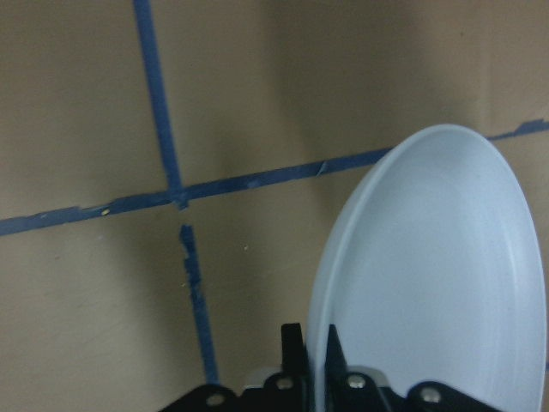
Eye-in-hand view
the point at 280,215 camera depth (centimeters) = 27.0
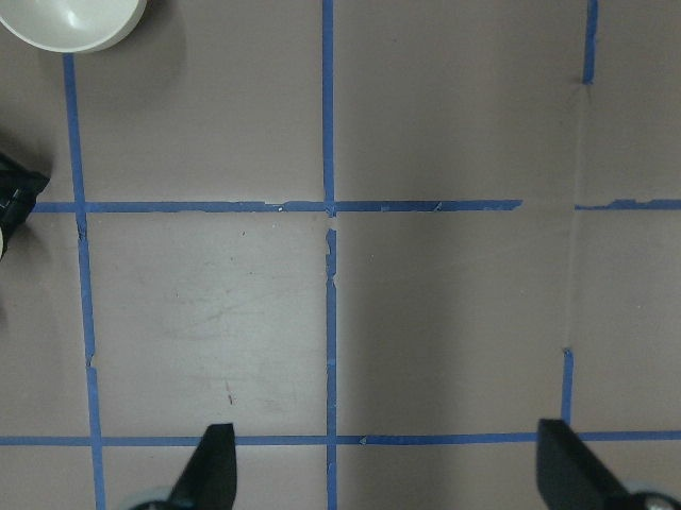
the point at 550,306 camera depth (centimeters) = 49.0
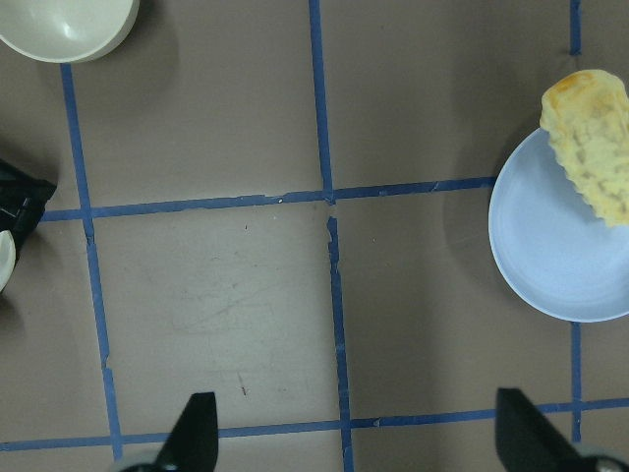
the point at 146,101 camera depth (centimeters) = 44.1
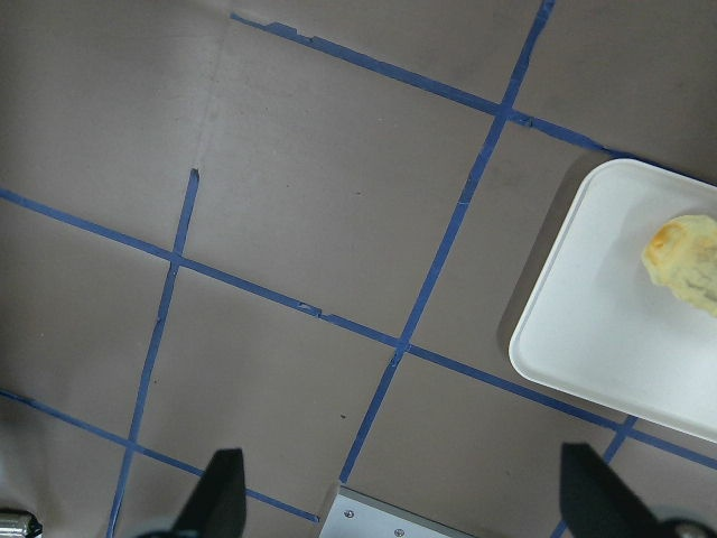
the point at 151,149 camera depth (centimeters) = 49.5
